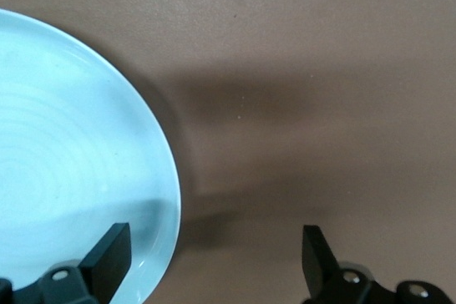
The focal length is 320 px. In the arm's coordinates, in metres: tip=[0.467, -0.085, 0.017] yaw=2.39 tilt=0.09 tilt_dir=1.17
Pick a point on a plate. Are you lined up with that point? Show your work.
Plate: at (46, 159)
Where the gripper would land: (220, 215)
Error right in the picture ≈ -0.091 m
Error up in the picture ≈ 0.038 m
Picture right, in the arm's axes = (cos(yaw), sin(yaw)) = (cos(2.39), sin(2.39)) = (-0.731, 0.683)
Picture up, in the arm's axes = (-sin(yaw), cos(yaw)) = (-0.683, -0.731)
Move = error right × picture right + error up × picture up = -0.091 × (-0.731, 0.683) + 0.038 × (-0.683, -0.731) = (0.041, -0.090) m
Target = tip + move = (0.467, -0.085) + (0.041, -0.090) = (0.508, -0.175) m
Distance to move = √(0.041² + (-0.090)²) = 0.099 m
Lined up (within 0.02 m)? 0.099 ≥ 0.02, so no
